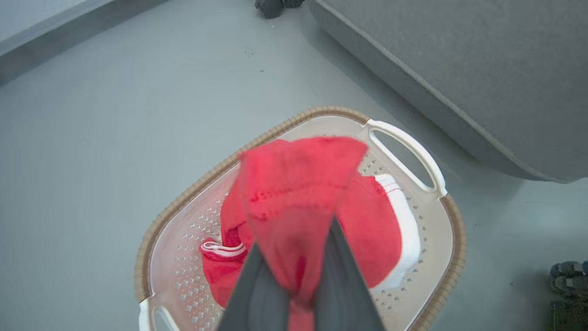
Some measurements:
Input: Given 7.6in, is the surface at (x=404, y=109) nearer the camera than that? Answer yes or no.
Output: no
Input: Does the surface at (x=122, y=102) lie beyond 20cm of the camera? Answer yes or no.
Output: yes
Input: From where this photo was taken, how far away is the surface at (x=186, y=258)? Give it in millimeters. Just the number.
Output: 232
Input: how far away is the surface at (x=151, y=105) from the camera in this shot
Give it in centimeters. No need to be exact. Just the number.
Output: 45
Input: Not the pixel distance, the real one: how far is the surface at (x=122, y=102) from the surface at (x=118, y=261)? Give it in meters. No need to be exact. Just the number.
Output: 0.31
